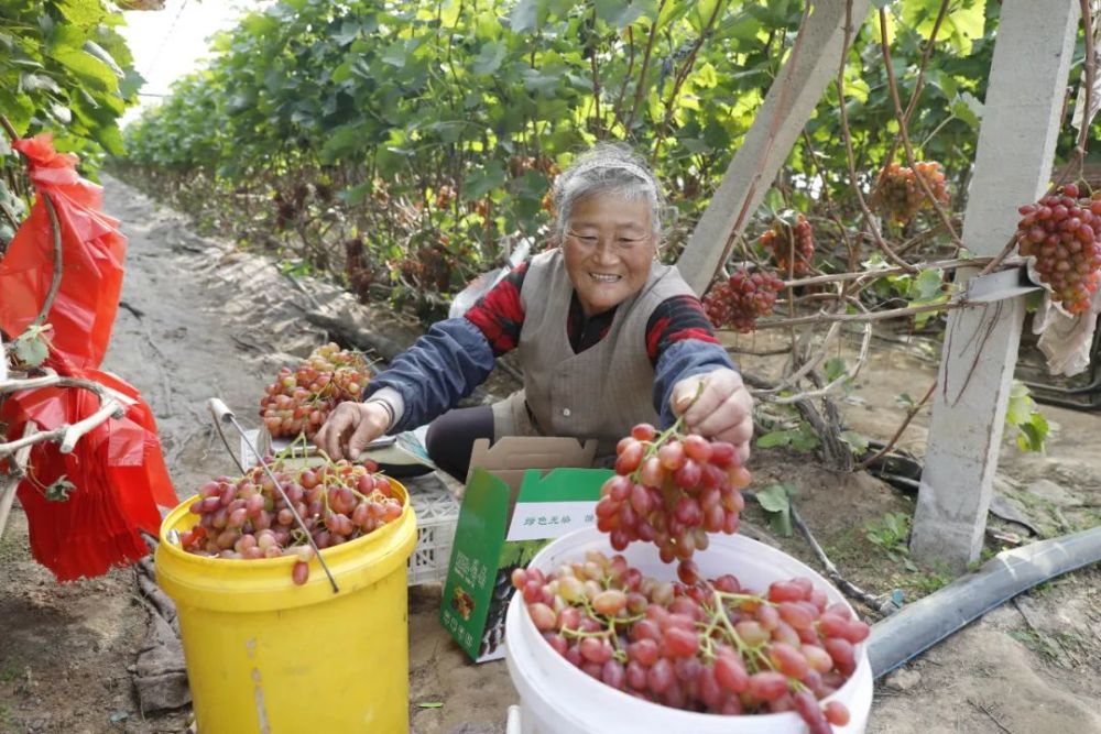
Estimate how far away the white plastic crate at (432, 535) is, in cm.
243.8
